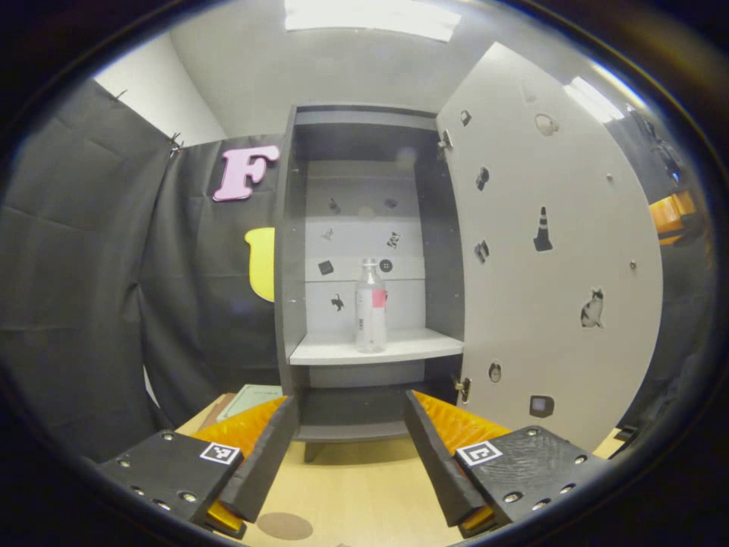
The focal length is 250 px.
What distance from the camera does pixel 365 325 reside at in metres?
0.47

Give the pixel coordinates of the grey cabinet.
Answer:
[291, 251]

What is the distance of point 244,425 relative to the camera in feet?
0.30

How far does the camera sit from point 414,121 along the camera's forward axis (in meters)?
0.51

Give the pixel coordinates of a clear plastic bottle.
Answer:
[370, 306]

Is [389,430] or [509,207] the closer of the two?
[509,207]

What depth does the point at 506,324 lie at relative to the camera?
32.1 centimetres

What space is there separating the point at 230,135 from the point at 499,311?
10.869 feet

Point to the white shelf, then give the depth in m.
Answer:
(408, 346), 0.496 m

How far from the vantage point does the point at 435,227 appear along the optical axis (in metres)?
0.65

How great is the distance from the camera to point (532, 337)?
257mm

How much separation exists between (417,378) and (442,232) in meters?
0.52

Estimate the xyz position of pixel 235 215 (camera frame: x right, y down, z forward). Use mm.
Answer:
(-535, -279, 883)

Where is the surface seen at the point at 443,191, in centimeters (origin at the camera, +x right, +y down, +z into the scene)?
(20.7, -24.0, 56.8)

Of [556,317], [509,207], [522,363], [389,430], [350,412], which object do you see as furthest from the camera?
[350,412]

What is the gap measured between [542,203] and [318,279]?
0.62m

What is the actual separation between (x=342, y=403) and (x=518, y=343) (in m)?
0.49

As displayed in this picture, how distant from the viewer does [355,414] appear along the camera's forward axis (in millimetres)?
505

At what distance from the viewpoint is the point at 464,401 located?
402 millimetres

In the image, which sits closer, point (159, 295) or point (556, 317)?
point (556, 317)

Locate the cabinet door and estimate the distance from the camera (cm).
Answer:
(549, 258), 23.4 cm

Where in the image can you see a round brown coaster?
(284, 526)
